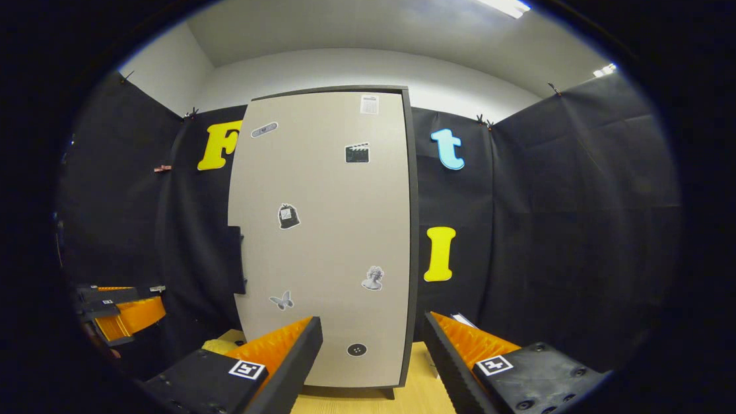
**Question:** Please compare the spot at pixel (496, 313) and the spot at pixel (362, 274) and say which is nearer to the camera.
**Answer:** the spot at pixel (362, 274)

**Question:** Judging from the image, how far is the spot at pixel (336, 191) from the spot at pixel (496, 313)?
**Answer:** 90 centimeters

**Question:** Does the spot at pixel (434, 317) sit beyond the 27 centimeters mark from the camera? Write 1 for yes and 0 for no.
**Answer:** 0

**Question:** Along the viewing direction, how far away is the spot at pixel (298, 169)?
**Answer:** 35 centimeters

